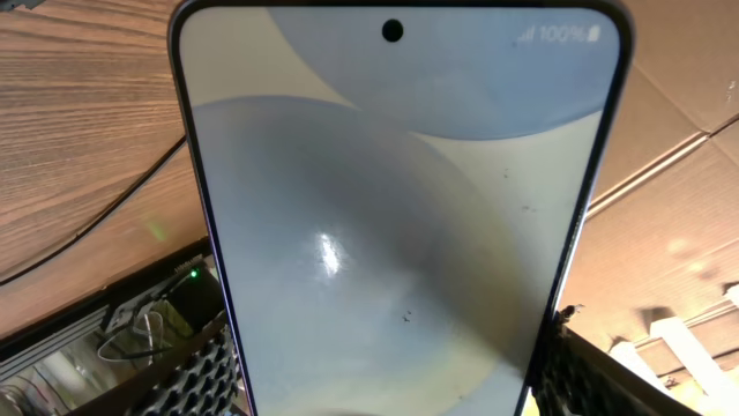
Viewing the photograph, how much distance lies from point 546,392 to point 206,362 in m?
0.075

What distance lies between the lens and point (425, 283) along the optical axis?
0.082m

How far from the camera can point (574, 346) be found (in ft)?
0.253

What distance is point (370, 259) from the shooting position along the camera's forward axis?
80mm

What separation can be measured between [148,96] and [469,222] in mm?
243

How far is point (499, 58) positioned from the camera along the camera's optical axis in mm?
62

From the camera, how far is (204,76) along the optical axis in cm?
6.5

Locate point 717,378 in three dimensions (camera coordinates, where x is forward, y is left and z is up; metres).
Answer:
(0.784, -0.731, -0.357)

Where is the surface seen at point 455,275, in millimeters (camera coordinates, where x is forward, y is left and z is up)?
(81, -18, -14)

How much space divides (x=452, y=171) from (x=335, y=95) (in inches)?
1.00

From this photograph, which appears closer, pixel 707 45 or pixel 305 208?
pixel 305 208

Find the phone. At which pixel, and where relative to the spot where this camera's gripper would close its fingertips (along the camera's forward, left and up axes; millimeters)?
(393, 208), offset (-21, -5, 34)

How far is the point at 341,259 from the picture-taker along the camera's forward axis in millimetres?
80

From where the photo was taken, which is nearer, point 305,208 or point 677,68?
point 305,208

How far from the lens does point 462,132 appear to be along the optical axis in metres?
0.067

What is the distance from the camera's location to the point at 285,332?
90mm

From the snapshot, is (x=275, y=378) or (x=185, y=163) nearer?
(x=275, y=378)

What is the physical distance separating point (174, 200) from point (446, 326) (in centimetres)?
36.2
